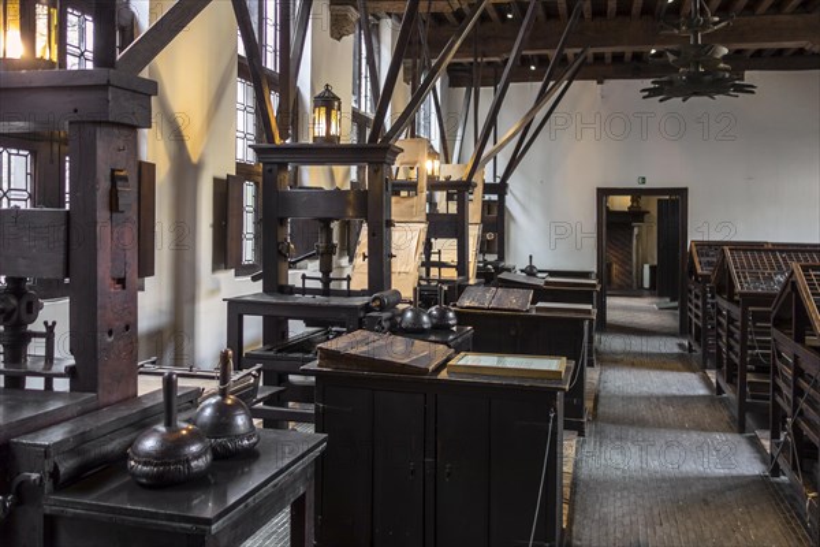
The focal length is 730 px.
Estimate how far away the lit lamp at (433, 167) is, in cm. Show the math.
Endpoints: (434, 152), (432, 178)
Real size ≈ 28.2 cm
Apparent size = sqrt((434 - 432)^2 + (178 - 152)^2) = 26 px
Distance from the camera = focal length * real size / apparent size = 730 * 28.2 / 26 = 791.8 cm
